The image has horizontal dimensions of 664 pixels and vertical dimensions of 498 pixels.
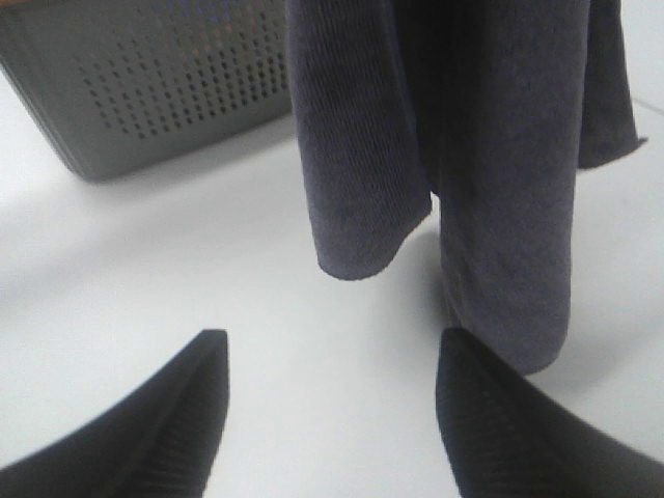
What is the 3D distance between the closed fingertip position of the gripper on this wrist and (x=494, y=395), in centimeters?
4.2

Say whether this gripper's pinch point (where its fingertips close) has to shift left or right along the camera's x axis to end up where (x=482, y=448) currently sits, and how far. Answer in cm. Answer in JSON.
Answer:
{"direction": "right", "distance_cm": 2.7}

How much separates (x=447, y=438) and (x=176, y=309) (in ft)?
0.780

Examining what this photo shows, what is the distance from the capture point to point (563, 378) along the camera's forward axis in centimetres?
28.4

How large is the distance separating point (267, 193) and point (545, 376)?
0.213m

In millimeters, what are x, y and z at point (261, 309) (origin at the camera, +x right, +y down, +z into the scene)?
(-43, 48, 315)

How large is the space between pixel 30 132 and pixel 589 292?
433 millimetres

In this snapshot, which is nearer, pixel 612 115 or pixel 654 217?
pixel 612 115

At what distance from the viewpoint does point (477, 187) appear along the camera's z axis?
17.3 cm

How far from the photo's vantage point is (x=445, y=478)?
0.256 metres

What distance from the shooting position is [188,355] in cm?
10.1

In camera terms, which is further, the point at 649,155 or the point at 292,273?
the point at 649,155

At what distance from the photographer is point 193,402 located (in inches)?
3.66

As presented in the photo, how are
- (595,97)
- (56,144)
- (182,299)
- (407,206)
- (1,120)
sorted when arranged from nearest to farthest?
(407,206) < (595,97) < (182,299) < (56,144) < (1,120)

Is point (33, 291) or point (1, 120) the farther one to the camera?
point (1, 120)

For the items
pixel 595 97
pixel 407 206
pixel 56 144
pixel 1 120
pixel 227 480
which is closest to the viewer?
pixel 407 206

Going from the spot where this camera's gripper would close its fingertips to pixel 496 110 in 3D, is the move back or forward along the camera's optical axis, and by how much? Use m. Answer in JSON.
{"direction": "forward", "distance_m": 0.033}

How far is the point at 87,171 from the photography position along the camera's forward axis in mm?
387

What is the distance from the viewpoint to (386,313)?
310 millimetres

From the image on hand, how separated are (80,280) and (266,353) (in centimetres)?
13.5

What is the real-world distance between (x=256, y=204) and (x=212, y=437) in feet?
0.877

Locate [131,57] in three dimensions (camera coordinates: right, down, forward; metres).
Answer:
(-0.132, -0.114, 0.345)

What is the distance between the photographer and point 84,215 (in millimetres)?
370

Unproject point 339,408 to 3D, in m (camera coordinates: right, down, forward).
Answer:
(0.004, 0.094, 0.277)

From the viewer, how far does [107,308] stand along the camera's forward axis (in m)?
0.322

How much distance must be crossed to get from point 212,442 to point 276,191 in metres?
0.275

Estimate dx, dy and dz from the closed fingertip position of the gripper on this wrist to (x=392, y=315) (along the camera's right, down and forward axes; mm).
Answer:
(36, 19, 188)
